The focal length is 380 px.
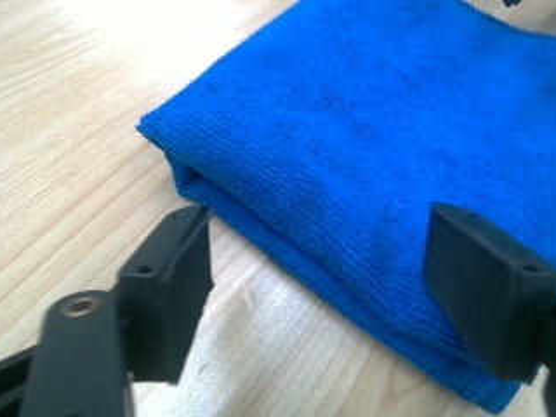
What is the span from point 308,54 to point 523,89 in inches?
3.56

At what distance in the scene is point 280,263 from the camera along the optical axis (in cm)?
13.0

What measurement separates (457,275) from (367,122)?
0.074 meters

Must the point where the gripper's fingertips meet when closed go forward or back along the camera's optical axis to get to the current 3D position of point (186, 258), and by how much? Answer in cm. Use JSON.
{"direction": "back", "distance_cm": 3.4}

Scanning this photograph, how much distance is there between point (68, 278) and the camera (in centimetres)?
13.6

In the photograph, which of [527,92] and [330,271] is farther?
[527,92]

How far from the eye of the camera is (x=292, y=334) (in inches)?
4.83

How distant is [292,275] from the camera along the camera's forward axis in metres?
0.132

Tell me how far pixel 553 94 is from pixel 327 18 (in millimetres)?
97

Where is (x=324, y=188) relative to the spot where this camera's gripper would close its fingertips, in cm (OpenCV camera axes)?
(0.4, -1.4, 0.6)

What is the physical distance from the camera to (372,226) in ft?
0.386

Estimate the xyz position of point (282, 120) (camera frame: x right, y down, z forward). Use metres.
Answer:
(0.001, -0.030, 0.129)

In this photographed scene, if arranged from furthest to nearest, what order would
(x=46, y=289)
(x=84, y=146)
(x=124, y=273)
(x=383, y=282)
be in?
(x=84, y=146), (x=46, y=289), (x=383, y=282), (x=124, y=273)

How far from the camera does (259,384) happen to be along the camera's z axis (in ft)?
0.381

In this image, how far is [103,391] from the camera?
4.9 cm

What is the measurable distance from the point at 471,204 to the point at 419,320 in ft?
0.130

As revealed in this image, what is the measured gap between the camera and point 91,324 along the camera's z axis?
62 millimetres

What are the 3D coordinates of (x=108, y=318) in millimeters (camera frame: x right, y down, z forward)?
(-28, 18, 63)

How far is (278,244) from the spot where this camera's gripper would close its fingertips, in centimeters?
1.9

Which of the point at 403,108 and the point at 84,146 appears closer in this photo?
the point at 403,108

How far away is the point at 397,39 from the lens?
159mm

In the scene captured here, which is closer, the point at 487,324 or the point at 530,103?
the point at 487,324

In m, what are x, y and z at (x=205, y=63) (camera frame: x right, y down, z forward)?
(-0.036, -0.072, 0.187)

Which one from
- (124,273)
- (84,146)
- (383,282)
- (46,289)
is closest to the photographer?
(124,273)

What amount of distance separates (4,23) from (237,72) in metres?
0.170

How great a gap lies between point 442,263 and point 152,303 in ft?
0.210

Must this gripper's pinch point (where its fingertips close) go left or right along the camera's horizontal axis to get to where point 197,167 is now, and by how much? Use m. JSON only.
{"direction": "left", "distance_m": 0.038}
